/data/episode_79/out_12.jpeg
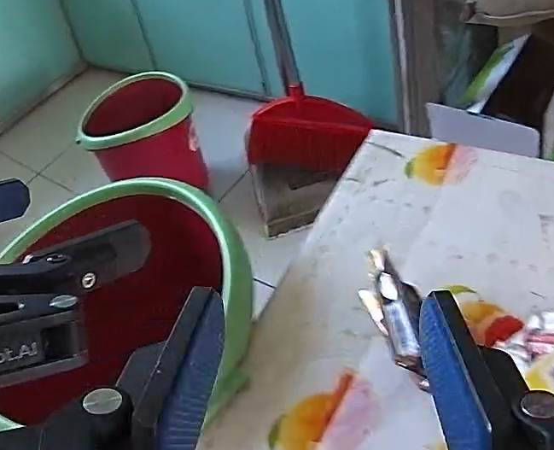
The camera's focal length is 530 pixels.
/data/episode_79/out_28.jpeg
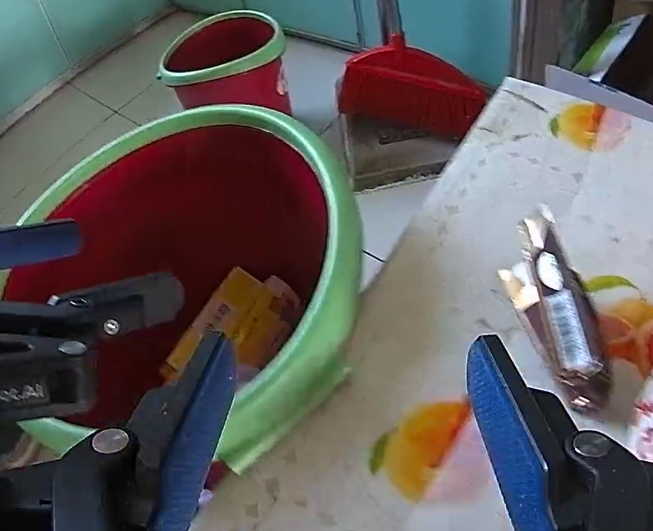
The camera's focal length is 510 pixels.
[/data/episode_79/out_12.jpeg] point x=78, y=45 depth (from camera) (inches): 66
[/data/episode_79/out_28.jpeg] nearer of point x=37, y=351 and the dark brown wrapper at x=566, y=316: point x=37, y=351
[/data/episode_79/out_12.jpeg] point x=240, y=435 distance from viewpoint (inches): 12
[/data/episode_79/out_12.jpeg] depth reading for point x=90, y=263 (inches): 7
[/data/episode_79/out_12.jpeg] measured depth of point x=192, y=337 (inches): 4
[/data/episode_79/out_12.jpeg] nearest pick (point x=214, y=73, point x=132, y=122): point x=132, y=122
